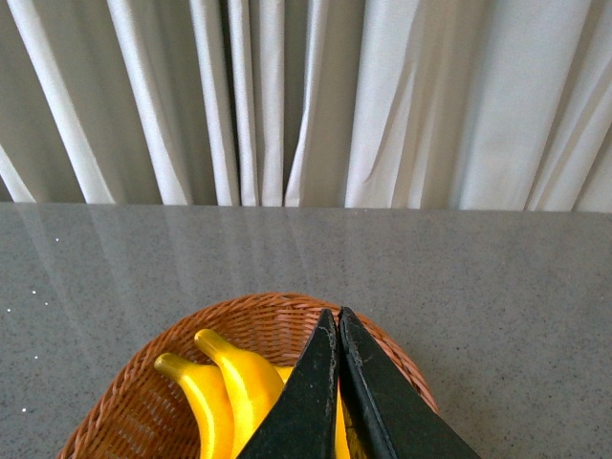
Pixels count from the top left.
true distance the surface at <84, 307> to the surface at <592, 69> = 0.677 m
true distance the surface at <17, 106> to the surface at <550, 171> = 0.814 m
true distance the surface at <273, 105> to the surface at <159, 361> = 0.372 m
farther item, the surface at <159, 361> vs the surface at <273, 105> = the surface at <273, 105>
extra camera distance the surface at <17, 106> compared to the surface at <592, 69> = 0.119 m
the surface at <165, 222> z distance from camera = 0.599 m
